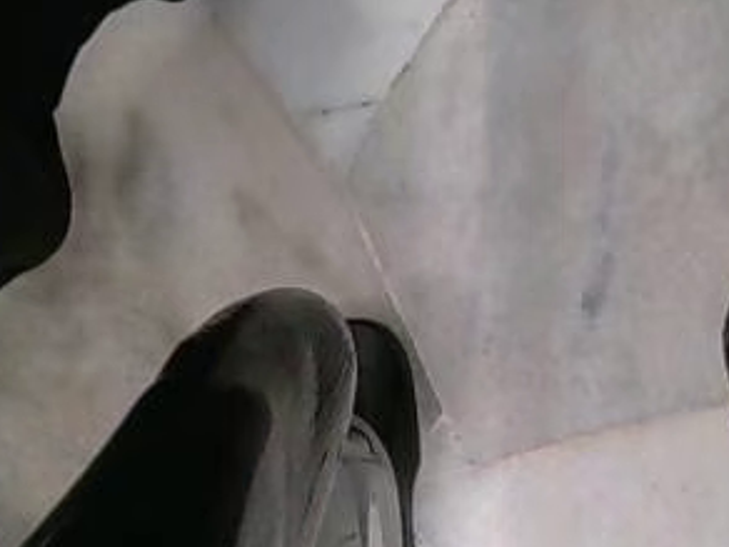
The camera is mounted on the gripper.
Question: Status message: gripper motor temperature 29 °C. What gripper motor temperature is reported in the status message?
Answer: 29 °C.

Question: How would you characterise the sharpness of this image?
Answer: Somewhat soft and blurry.

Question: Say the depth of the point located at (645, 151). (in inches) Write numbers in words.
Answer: Twenty-five inches

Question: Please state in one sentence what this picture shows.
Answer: The picture shows dark, rounded gripper-like parts in front of a pale, mottled surface crossed by several thin lines.

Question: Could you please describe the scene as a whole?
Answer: A pale grey and beige surface with smudged patches fills most of the view, divided by thin seam-like lines into angular sections. Dark, rounded parts, probably belonging to the gripper, rise from the bottom edge. The upper left corner is black, with a wavy border against the pale surface.

